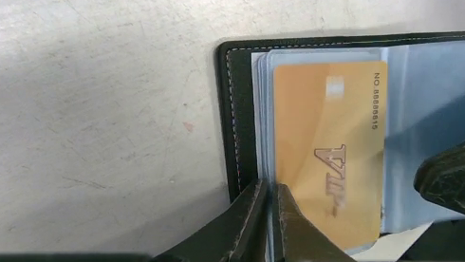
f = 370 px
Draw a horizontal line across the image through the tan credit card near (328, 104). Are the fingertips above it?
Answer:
no
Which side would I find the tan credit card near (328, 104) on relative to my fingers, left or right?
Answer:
right
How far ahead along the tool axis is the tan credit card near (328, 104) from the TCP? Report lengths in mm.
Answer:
approx. 32 mm
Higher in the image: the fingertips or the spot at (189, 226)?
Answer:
the fingertips
